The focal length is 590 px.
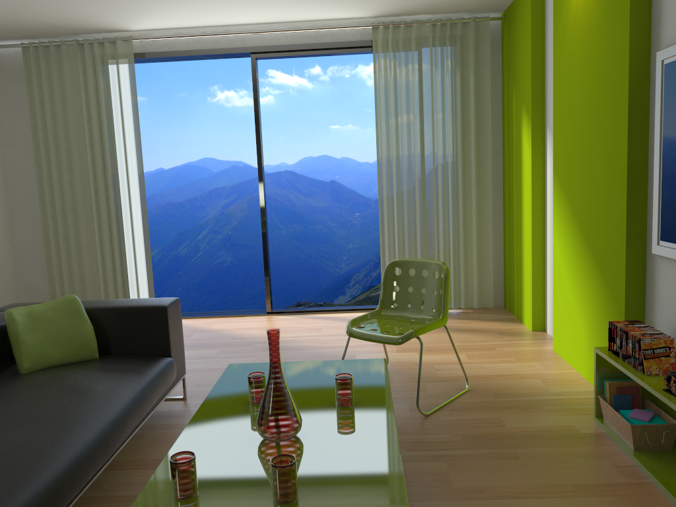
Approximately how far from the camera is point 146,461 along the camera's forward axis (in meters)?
2.73

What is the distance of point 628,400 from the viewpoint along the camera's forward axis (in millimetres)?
2805

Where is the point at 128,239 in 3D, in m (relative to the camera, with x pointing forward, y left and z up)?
(5.43, 1.94, 0.13)

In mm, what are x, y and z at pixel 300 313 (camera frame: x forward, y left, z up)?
(5568, 355, -575)

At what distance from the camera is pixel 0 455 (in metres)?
2.03

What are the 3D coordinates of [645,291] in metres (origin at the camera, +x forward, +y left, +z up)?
(2.95, -1.55, -0.19)

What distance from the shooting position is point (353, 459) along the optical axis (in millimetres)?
1928

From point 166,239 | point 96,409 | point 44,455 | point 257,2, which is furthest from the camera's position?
point 166,239

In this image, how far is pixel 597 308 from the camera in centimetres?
331

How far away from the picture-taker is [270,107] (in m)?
11.4

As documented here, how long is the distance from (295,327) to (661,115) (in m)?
3.30

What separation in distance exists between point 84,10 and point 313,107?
712 centimetres

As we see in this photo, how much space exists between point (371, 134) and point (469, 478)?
9.53 meters

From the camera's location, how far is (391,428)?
7.06ft

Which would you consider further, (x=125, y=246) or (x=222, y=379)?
(x=125, y=246)

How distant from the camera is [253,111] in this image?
37.3 ft

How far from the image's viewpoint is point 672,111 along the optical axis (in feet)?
8.45

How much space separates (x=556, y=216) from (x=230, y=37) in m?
3.26

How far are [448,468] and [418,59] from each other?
3675 millimetres

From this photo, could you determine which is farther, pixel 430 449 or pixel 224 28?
pixel 224 28

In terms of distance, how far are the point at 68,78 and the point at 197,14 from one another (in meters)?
1.40

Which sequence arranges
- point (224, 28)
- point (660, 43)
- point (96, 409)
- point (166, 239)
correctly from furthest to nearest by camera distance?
point (166, 239), point (224, 28), point (660, 43), point (96, 409)
